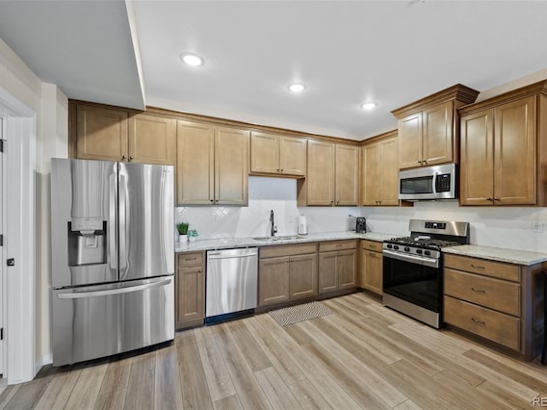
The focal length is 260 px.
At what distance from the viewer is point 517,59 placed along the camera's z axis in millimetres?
2227

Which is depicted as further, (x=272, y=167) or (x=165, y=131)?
(x=272, y=167)

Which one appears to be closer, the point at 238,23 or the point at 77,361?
the point at 238,23

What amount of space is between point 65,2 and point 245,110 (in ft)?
7.52

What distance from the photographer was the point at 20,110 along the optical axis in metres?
2.06

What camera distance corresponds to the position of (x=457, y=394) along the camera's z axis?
1.84 metres

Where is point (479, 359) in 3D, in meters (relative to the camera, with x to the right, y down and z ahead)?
(1.85, 1.39, 2.24)

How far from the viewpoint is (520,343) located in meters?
2.18

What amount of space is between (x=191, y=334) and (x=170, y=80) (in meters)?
2.70

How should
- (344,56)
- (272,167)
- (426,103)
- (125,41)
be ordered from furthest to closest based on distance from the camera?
1. (272,167)
2. (426,103)
3. (344,56)
4. (125,41)

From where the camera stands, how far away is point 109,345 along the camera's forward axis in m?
2.40

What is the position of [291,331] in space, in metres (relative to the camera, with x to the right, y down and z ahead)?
(0.20, 1.38, 2.85)

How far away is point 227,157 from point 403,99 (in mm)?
2344

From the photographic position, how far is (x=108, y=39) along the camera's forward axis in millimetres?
1746

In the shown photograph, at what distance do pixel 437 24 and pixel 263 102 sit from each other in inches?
78.6

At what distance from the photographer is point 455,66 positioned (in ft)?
7.80

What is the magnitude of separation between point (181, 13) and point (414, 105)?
2.76 metres

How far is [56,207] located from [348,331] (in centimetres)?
301

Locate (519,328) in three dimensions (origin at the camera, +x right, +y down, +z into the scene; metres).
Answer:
(2.16, 1.09, 2.18)

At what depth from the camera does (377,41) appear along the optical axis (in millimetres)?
2053

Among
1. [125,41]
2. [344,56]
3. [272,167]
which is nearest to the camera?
[125,41]

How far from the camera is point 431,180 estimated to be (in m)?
3.07

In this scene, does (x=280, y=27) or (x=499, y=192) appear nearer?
(x=280, y=27)
